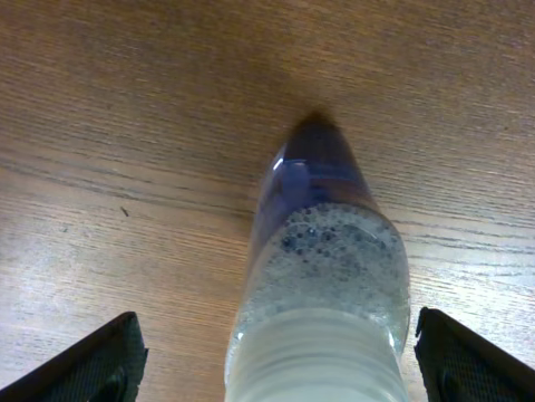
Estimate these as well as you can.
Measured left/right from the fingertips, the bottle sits 0.9 cm to the right.
